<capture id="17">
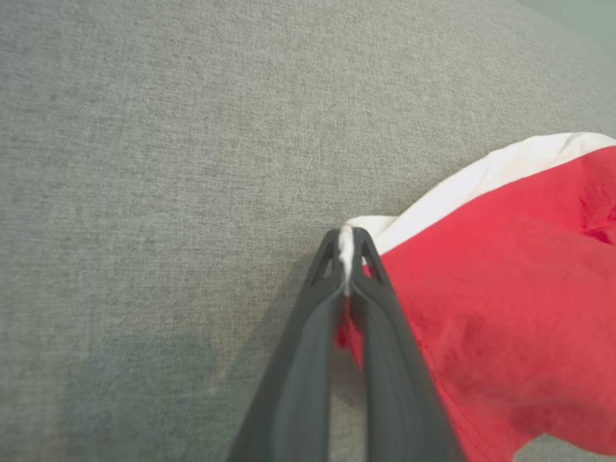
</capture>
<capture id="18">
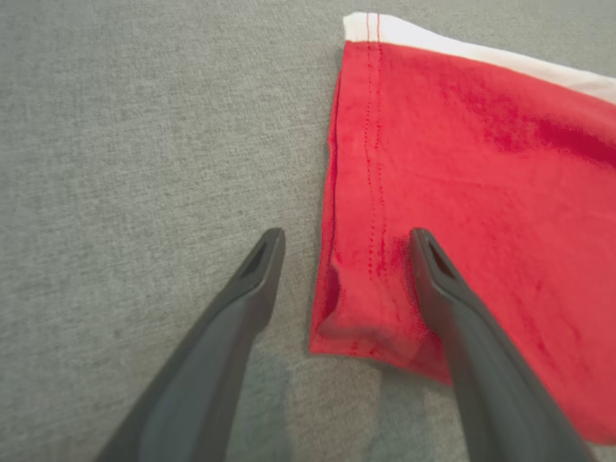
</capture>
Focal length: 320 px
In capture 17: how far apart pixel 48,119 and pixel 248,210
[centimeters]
They're about 7 centimetres apart.
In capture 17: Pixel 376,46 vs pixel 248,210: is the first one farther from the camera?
Yes
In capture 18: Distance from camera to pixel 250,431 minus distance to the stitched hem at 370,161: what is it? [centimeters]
Just about -3 centimetres.
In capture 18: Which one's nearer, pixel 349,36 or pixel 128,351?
Pixel 128,351, it seems.
